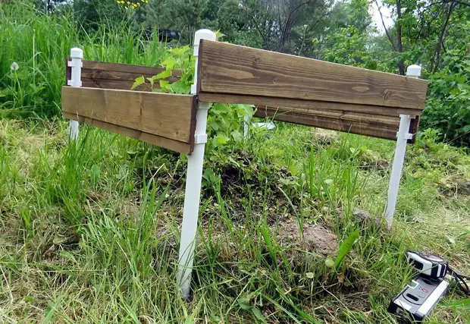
> Tell me if the white plastic pipe at x=193, y=182 would slide into a 10 mm opening without touching the sides. Reply YES or NO.
NO
> Not the pixel distance, the real one: how far is the white plastic pipe at x=193, y=182 from the wooden plank at x=300, y=78, in mm? A rough figure will do.
305
> Need to know the nearer one: the green leafy plant at x=183, y=85 or the white plastic pipe at x=193, y=182.
white plastic pipe
